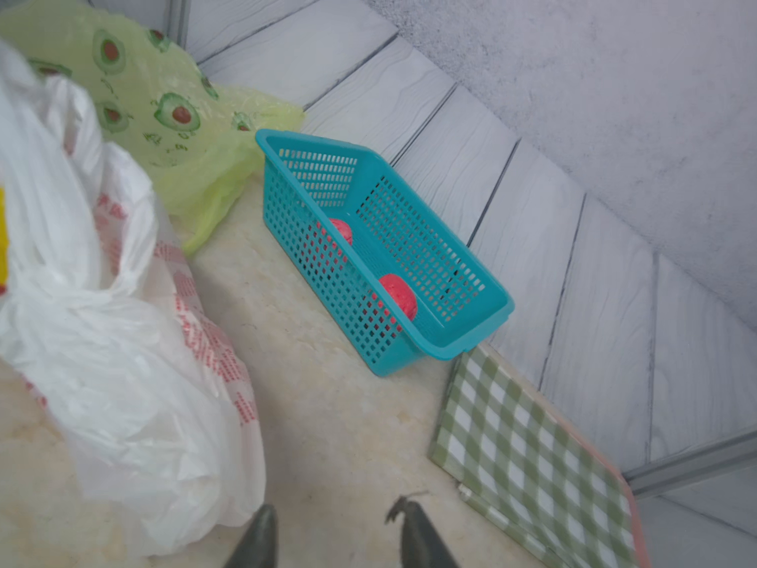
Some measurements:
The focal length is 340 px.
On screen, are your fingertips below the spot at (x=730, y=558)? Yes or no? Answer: No
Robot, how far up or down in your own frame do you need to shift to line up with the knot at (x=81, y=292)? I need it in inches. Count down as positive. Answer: -1.5
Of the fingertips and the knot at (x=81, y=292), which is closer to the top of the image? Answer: The knot at (x=81, y=292)
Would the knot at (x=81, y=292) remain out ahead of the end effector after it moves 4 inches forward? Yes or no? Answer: No
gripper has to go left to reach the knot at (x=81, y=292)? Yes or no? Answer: Yes
